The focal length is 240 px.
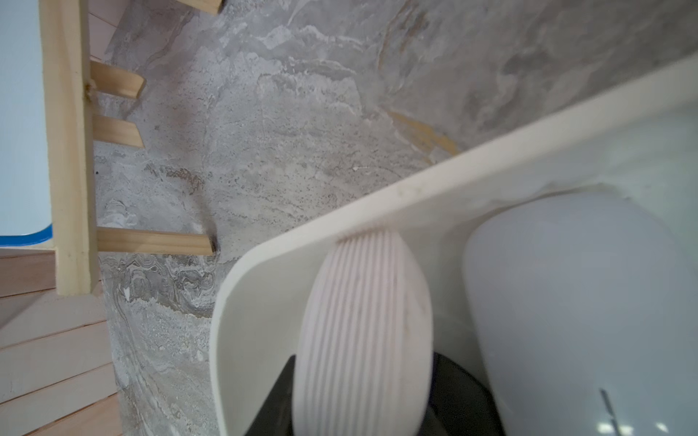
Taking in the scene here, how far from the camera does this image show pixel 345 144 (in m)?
0.14

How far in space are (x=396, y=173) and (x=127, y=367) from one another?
43.2 centimetres

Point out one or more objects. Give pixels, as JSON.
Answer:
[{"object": "silver mouse", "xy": [362, 321]}]

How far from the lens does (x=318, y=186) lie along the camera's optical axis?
0.480 feet

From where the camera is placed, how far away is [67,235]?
13.6cm

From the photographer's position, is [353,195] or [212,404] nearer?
[353,195]

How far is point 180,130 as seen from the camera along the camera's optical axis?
22.4cm

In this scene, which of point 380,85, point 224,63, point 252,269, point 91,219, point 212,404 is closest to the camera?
point 252,269

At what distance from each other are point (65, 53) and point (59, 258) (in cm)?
10.2

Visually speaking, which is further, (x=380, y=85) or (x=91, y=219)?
(x=91, y=219)

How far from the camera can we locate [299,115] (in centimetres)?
15.1

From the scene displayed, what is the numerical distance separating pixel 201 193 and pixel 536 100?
22.9 cm

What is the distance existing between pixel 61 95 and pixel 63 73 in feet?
0.03

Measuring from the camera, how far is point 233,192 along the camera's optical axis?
0.19 metres

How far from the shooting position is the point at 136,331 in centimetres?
30.6

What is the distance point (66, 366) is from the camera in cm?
38.1

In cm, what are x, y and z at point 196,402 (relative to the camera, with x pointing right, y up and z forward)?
(-14.2, -16.4, 23.7)

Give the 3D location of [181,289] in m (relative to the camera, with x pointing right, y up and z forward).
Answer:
(-0.157, -0.061, 0.239)
